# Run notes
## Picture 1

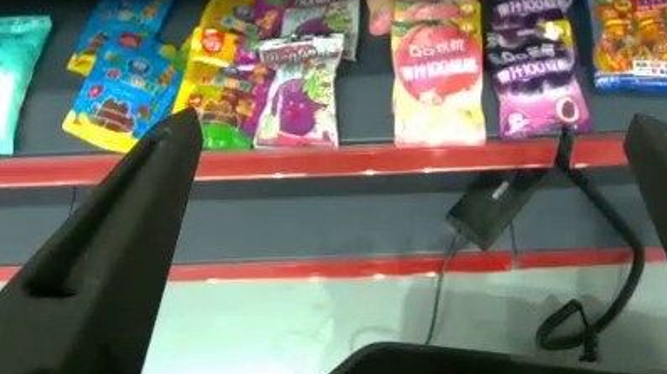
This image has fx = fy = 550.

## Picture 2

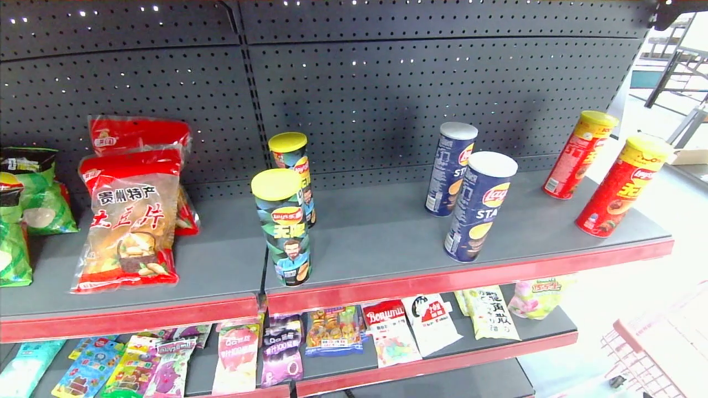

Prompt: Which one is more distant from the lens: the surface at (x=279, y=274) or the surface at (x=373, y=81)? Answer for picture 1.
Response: surface at (x=279, y=274)

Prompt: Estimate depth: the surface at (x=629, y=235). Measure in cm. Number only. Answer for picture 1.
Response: 97.5

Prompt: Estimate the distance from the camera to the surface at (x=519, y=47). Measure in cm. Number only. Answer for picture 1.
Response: 68.0

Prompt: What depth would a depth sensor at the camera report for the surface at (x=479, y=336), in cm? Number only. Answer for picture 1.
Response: 102.2

